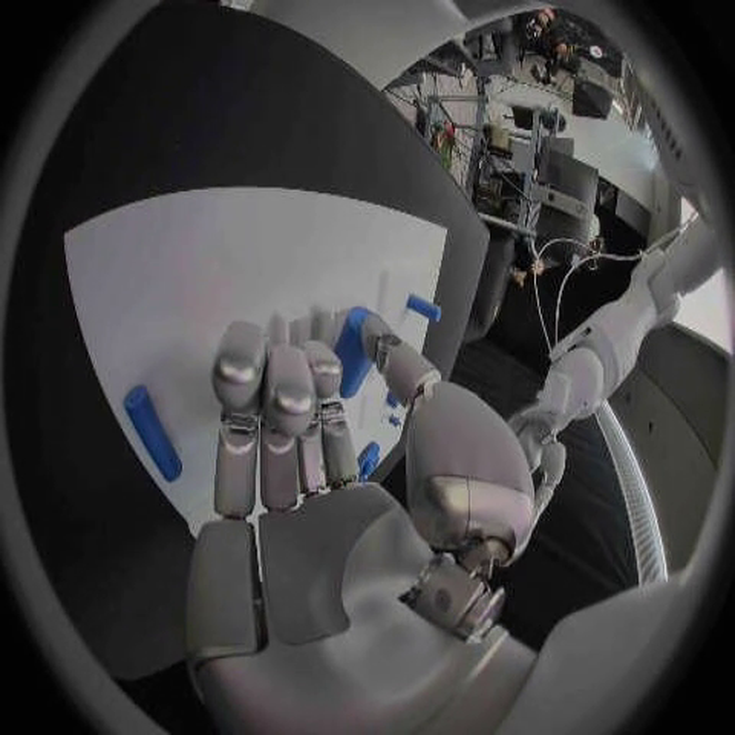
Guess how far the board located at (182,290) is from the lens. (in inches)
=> roughly 3.1 inches
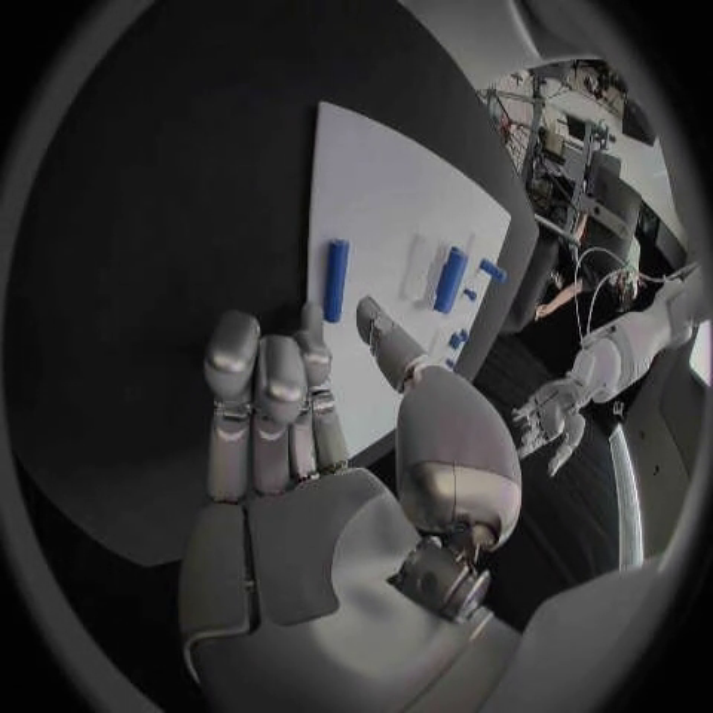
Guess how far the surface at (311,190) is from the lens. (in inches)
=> roughly 4.3 inches
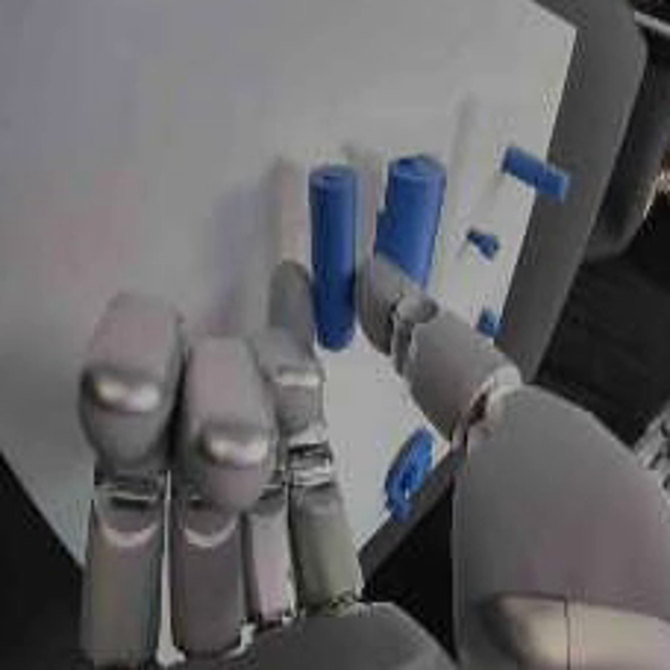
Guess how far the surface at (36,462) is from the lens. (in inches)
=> roughly 4.2 inches
